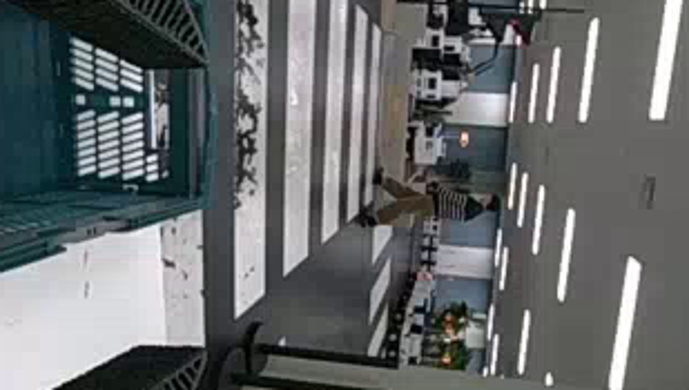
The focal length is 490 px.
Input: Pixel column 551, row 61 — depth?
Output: About 8.31 metres from the camera.
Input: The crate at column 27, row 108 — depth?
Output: About 0.48 metres from the camera.
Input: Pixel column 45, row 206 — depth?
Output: About 0.42 metres from the camera.
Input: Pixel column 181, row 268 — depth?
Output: About 2.17 metres from the camera.
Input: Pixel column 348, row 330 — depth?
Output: About 5.64 metres from the camera.
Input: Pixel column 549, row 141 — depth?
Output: About 7.91 metres from the camera.
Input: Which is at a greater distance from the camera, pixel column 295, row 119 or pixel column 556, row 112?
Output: Pixel column 556, row 112 is the more distant one.
